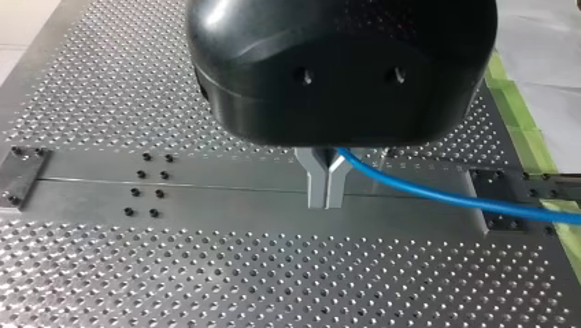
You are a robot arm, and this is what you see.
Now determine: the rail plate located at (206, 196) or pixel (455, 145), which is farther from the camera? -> Pixel (455, 145).
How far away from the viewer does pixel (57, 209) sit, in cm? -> 51.1 cm.
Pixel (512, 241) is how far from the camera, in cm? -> 51.9 cm.
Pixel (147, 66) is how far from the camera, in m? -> 0.697 m.
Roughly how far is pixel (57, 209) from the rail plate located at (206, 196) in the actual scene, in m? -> 0.177 m.
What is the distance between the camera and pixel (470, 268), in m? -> 0.492 m.
